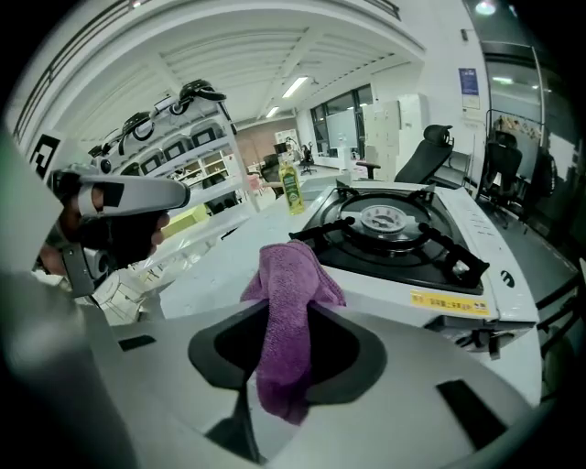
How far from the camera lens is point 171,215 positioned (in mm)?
1105

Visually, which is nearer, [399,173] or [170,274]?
[399,173]

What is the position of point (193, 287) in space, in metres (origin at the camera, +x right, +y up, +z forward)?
(-0.220, -0.121, 0.262)

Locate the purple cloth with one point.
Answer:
(291, 303)

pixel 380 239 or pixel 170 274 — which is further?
pixel 170 274

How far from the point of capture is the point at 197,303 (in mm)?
224

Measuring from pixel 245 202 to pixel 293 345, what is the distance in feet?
6.444

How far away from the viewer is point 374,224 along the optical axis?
17.5 centimetres

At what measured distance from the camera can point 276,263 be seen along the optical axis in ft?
0.347

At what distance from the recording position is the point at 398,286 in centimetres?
9.8

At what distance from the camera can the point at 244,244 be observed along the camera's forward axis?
36.0cm

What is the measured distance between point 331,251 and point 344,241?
21mm

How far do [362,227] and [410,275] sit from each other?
0.085m

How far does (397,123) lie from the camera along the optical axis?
5.836 ft

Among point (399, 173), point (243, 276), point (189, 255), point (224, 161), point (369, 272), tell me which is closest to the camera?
point (369, 272)

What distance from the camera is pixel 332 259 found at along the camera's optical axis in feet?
0.475

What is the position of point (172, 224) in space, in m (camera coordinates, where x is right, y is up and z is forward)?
(-1.857, 0.132, 1.774)

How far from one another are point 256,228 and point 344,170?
4429 millimetres
